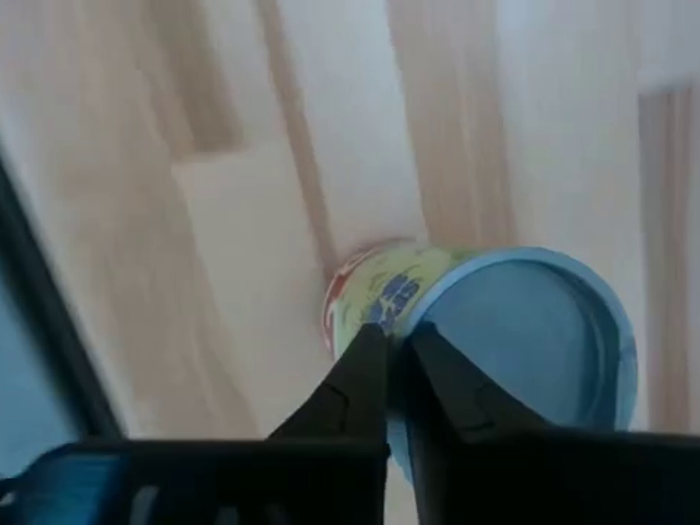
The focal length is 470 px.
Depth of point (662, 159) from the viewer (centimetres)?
Point (662, 159) is at a depth of 19.0 centimetres.
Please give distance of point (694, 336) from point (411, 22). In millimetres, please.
Taking depth into account, point (694, 336) and point (411, 22) are 186 millimetres apart.
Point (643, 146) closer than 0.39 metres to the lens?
yes
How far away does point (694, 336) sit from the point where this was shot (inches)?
Point (694, 336) sits 8.5 inches from the camera.
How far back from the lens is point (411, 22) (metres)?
The range from the camera to point (411, 22) is 0.163 metres.
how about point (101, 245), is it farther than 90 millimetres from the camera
yes
